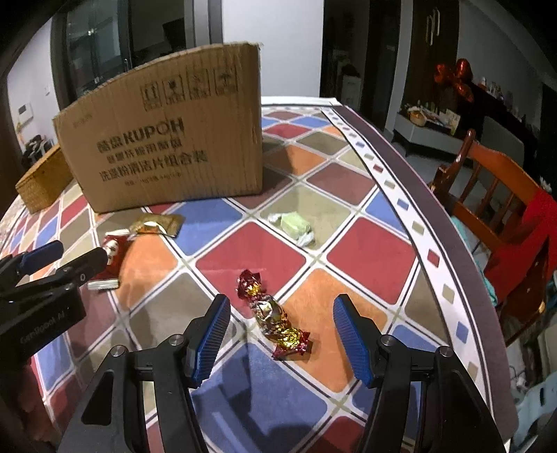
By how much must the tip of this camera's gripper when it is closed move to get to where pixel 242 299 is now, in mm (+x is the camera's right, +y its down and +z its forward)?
(-28, 5, 15)

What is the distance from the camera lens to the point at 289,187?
22.7cm

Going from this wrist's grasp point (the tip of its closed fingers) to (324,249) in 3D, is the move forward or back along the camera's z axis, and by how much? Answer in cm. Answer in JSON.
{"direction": "forward", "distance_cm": 4.3}

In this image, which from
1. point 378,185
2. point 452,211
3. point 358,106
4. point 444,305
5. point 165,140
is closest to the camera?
point 444,305

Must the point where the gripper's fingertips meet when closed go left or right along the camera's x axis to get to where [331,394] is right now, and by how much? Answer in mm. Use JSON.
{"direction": "right", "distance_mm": 28}

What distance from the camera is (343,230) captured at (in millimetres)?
187

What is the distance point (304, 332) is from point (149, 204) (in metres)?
0.210

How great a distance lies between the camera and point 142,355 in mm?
65

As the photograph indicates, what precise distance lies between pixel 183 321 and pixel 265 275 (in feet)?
0.228

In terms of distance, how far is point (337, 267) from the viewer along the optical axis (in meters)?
0.161

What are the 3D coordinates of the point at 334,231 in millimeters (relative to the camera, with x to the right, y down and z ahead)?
(47, -7, 185)

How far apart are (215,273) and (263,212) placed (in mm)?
75

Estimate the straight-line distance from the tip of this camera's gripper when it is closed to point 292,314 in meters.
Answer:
0.016

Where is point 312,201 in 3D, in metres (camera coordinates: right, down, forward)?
(0.031, -0.039, 0.213)

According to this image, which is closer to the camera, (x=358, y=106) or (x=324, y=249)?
(x=324, y=249)

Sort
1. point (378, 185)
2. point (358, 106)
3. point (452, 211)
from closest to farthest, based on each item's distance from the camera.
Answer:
1. point (378, 185)
2. point (452, 211)
3. point (358, 106)

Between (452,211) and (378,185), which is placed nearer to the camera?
(378,185)

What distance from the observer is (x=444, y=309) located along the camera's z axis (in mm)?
131

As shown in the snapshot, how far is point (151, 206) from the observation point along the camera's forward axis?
0.692 ft

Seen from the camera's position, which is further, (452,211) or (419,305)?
(452,211)

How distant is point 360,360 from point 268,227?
138 mm

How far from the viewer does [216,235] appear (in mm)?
182

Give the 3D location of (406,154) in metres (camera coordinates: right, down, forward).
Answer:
(1.305, -0.895, 1.839)

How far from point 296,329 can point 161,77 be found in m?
0.204

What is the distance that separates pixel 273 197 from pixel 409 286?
0.153 metres

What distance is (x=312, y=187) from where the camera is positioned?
22.7 cm

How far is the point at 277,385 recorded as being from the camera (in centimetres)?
10.6
